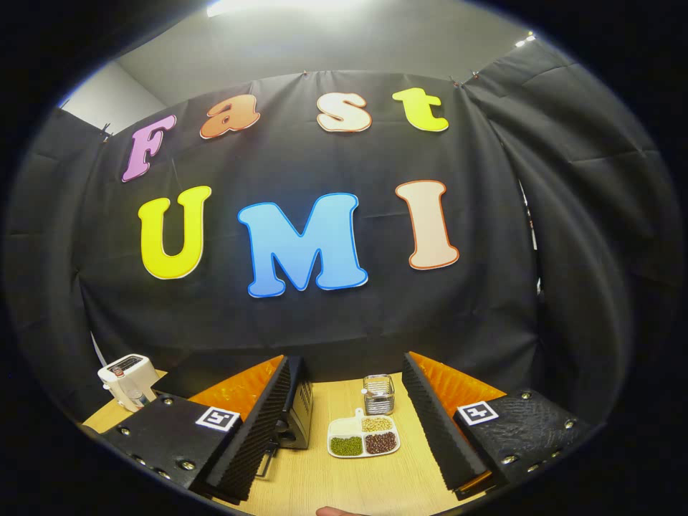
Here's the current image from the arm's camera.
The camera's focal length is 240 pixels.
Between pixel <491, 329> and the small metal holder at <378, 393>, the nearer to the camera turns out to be the small metal holder at <378, 393>.
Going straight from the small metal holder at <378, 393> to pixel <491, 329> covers 48.1 cm.
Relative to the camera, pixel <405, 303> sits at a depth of 64.2 cm.
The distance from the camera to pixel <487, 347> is 65.3 cm.
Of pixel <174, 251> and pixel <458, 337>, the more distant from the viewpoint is pixel <458, 337>.
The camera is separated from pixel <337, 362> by 63.6 cm.
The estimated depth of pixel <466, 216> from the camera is 64.6 cm.
